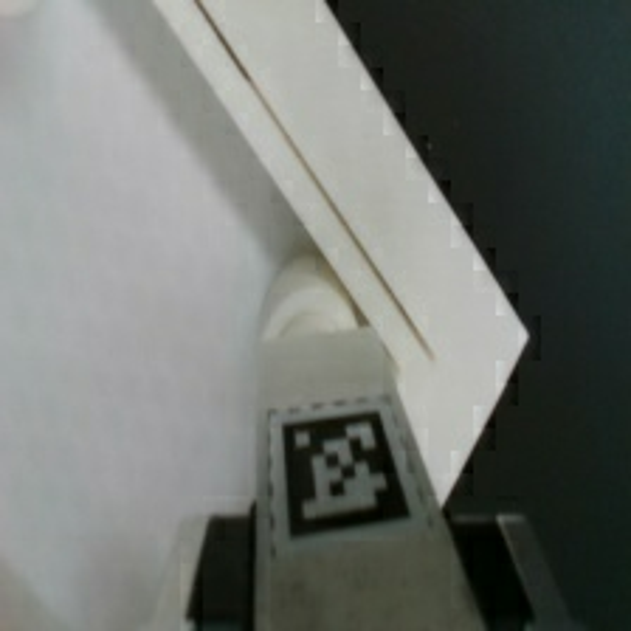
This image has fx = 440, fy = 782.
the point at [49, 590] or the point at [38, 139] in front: The point at [38, 139].
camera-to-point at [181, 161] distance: 14.0 centimeters.
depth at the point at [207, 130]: 13.9 centimeters.
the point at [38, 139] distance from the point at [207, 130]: 5.0 centimeters.
